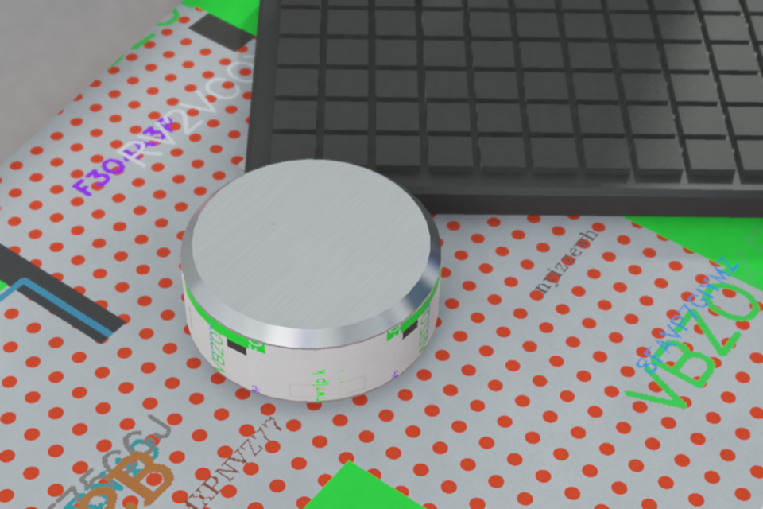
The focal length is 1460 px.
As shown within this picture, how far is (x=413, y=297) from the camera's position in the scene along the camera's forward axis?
0.458 metres

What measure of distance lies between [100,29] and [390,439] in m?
0.215

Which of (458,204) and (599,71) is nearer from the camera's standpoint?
(458,204)

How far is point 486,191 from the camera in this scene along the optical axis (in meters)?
0.522

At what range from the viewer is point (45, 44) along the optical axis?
542 mm

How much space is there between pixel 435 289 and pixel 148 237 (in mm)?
114

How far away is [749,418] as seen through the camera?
470mm

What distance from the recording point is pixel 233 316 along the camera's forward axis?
45.0cm

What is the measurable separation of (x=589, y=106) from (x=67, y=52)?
7.84 inches

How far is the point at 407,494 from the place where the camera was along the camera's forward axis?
446 millimetres

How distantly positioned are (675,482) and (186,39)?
277mm

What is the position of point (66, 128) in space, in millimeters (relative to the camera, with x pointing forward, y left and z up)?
(560, 121, 48)

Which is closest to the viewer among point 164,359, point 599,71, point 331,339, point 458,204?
point 331,339

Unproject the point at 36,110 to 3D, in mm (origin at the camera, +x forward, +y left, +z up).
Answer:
(552, 130, 55)

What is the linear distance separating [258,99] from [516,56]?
0.341 ft

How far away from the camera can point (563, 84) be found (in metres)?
0.558

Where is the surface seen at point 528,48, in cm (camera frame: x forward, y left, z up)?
(57.3, -5.8, 8.1)

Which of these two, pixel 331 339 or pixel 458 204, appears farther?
pixel 458 204

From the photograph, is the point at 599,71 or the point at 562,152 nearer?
the point at 562,152

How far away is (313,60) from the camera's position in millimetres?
565

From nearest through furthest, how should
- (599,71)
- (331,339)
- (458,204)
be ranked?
(331,339), (458,204), (599,71)

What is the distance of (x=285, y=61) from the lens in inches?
22.20

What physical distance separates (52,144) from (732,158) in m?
0.253
